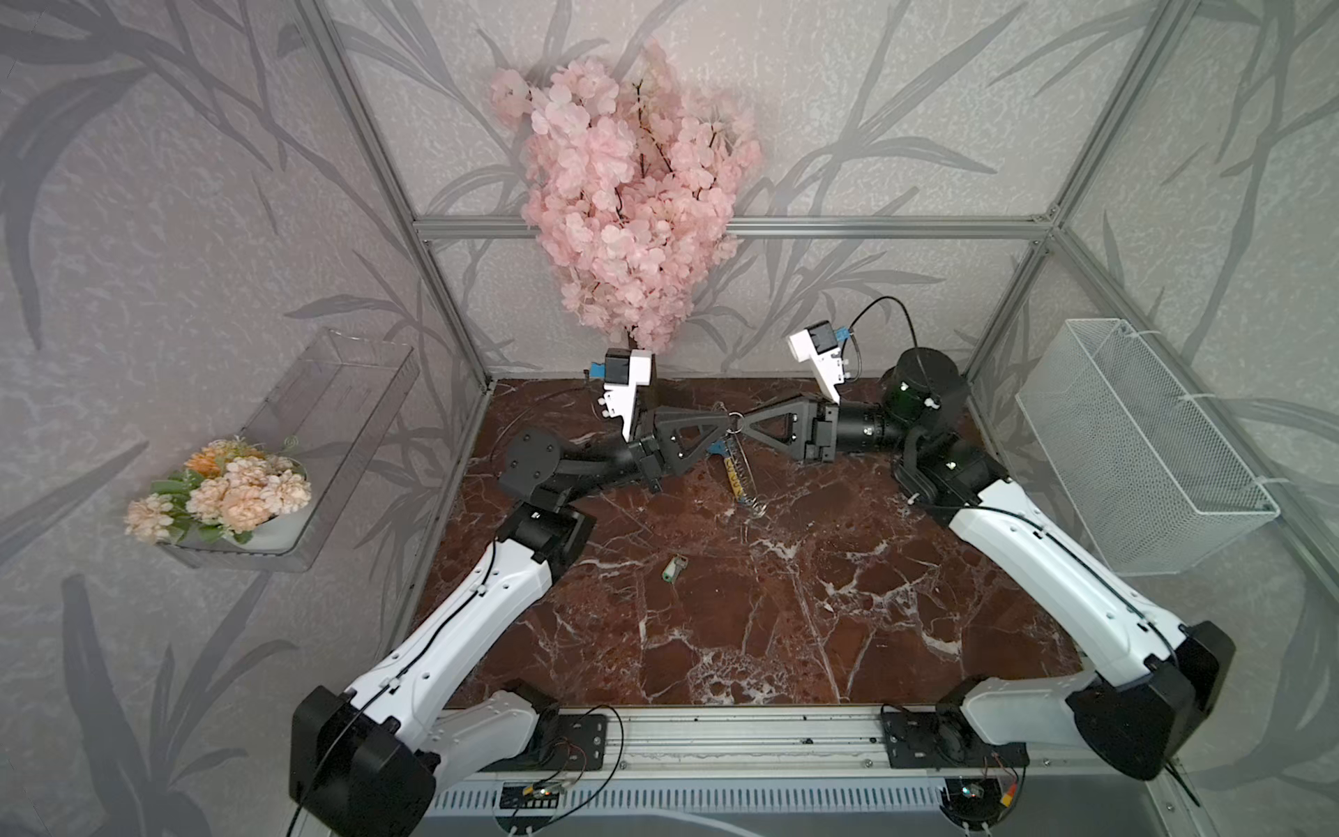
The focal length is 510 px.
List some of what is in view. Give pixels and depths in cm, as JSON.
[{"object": "key with green tag", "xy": [676, 564], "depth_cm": 92.8}, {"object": "pink cherry blossom tree", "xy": [631, 213], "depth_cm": 76.3}, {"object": "white wire mesh basket", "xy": [1128, 484], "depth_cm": 79.1}]
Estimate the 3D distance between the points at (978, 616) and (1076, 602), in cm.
50.0
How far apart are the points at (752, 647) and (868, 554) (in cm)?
27.6
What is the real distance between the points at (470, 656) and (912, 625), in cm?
70.2
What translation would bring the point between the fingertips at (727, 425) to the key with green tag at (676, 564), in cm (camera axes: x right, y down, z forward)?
-7.6, 25.6, 37.2
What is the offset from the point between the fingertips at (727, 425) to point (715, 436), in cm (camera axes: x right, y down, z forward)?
-1.4, 1.2, -0.1
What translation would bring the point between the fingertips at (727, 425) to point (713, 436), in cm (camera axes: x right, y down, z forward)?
-1.6, 1.3, -0.1
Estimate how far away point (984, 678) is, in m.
0.672
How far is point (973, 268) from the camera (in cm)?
105.8
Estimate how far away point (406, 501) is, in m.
0.982
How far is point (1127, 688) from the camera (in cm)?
40.6
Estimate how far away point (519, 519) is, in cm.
54.5
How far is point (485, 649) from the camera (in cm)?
47.9
